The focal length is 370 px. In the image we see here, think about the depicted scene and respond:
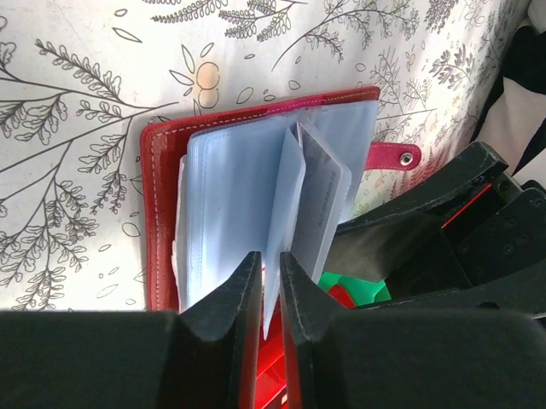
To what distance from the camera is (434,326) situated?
0.108 ft

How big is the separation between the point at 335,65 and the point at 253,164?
0.249 ft

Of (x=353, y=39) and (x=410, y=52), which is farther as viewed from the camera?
(x=410, y=52)

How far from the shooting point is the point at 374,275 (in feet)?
0.736

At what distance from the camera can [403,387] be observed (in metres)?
0.030

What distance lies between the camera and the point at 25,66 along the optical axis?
94mm

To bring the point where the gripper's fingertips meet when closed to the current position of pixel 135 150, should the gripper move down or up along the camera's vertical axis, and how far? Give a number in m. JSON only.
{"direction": "up", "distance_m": 0.039}

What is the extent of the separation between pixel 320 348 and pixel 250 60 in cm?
12.8

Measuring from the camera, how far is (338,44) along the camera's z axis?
0.183m

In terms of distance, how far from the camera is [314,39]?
0.168 metres

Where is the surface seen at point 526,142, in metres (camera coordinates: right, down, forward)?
(0.260, -0.063, 0.370)

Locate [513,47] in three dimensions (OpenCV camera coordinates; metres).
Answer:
(0.255, -0.167, 0.384)

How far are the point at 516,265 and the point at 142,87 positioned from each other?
176 millimetres

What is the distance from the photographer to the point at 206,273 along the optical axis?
0.162 m

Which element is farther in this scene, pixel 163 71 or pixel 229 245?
pixel 229 245

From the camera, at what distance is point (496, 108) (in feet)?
1.367

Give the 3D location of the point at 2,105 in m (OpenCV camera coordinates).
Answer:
(-0.070, -0.026, 0.095)

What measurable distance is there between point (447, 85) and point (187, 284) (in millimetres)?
282

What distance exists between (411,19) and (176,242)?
0.194m

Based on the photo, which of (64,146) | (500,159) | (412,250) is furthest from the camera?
(412,250)

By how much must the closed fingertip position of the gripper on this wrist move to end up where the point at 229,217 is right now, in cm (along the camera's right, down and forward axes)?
(-1.8, -1.5, 0.8)

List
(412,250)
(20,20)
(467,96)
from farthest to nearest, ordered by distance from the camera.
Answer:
(467,96) > (412,250) > (20,20)

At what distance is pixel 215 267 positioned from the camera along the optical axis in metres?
0.164

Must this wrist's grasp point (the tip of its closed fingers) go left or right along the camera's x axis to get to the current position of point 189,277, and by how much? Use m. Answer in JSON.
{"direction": "left", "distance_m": 0.035}

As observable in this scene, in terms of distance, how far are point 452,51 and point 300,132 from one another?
207mm

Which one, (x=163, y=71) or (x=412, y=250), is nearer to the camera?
(x=163, y=71)

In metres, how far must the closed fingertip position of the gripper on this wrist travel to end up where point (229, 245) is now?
0.024
